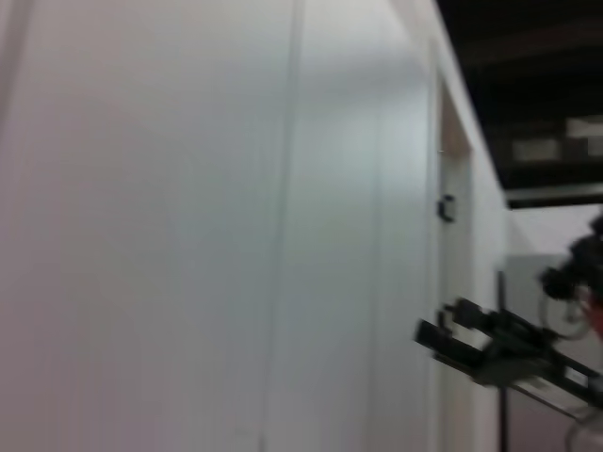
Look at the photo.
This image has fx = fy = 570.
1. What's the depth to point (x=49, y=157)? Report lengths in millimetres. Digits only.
363
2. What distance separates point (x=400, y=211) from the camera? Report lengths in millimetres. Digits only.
1013
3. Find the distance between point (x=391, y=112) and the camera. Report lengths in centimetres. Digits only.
98.3
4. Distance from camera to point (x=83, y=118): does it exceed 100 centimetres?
no
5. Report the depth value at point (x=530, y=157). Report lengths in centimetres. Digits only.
334.6
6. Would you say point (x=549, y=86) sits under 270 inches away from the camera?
yes
